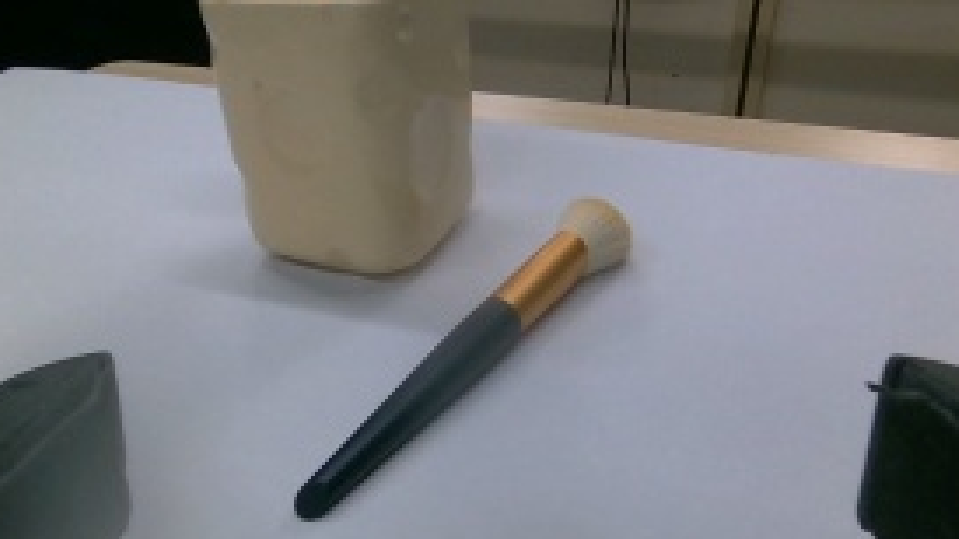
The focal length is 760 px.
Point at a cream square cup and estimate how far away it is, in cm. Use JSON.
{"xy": [344, 68], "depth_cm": 25.3}
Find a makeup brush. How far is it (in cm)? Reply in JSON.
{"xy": [586, 250], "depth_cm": 28.4}
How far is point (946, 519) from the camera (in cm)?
7.7
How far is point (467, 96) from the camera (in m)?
0.310
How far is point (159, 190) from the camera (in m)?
0.399
